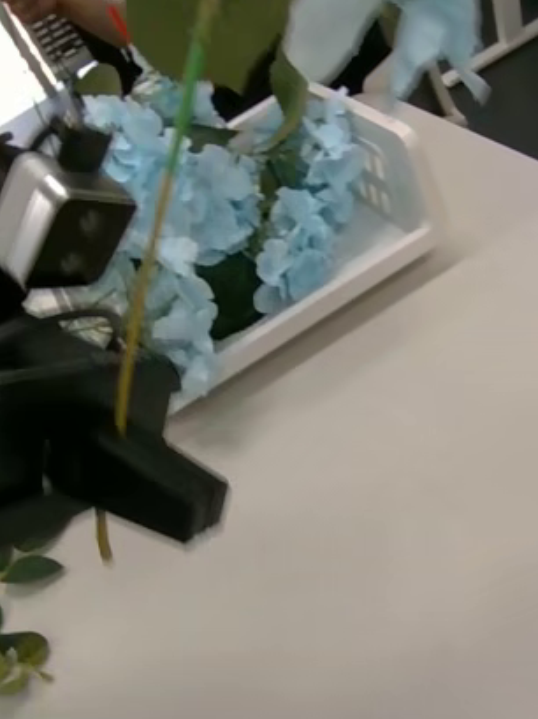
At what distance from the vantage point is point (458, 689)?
1.269 ft

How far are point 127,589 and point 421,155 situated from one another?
0.453 meters

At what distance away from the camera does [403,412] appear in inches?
22.05

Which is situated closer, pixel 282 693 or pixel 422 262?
pixel 282 693

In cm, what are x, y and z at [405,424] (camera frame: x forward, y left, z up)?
(55.0, -11.0, -5.3)

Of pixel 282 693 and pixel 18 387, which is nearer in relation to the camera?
pixel 18 387

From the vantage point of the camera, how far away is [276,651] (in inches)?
17.80

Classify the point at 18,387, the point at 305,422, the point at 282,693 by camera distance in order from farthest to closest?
the point at 305,422 → the point at 282,693 → the point at 18,387

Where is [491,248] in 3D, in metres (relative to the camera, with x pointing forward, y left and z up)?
(0.663, -0.214, 0.106)

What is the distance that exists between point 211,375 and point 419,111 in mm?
518

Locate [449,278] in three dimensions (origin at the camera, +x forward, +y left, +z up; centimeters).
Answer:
(65.8, -17.2, 7.6)

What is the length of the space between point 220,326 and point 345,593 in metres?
0.326

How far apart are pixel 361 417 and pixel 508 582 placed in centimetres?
19.5

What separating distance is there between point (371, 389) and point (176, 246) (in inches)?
7.99

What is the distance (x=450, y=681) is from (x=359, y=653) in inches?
2.45

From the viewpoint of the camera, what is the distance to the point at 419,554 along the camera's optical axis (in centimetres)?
46.1

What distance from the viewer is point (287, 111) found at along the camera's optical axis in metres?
0.725

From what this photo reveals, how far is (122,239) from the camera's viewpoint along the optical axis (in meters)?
0.262

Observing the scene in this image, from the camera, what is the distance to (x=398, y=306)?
65.8 centimetres

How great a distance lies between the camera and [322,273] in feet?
2.291

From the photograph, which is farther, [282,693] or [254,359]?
[254,359]

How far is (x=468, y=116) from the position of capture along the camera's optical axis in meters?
2.382

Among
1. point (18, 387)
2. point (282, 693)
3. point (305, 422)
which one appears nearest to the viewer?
point (18, 387)
